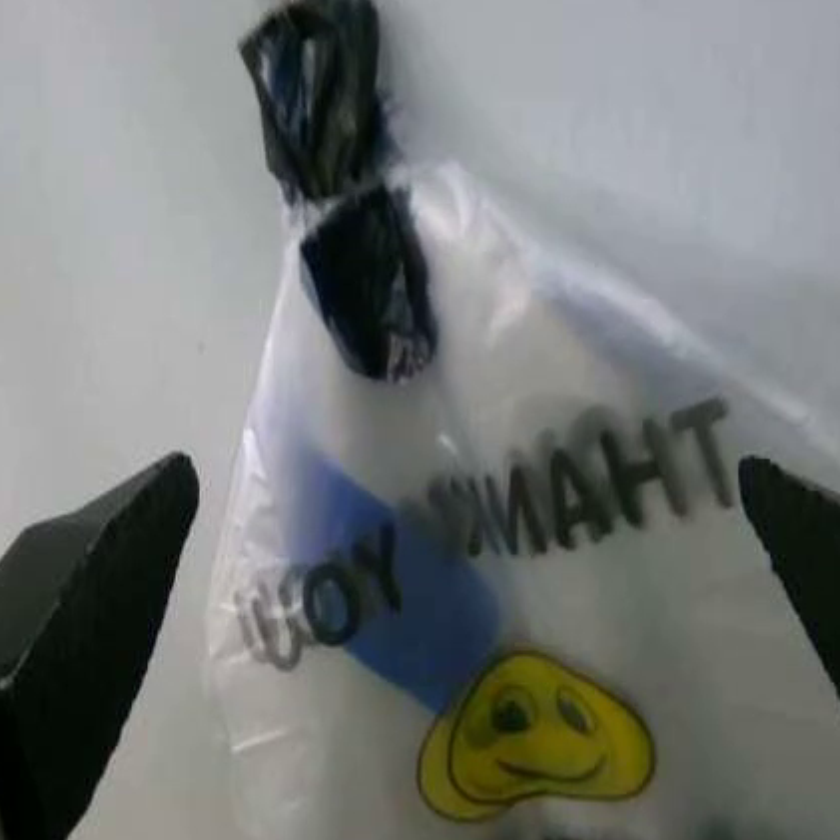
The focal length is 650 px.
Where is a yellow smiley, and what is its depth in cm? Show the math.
Pixel: (533, 729)
Edge pixels: (424, 747), (635, 715)
Span in pixels = sqrt((635 - 424)^2 + (747 - 715)^2) = 213 px
Actual span ≈ 9.8 cm
Depth = focal length * actual span / span in pixels = 650 * 9.8 / 213 = 29.9 cm
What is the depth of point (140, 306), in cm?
36.5
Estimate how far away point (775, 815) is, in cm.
24.4
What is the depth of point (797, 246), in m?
0.223
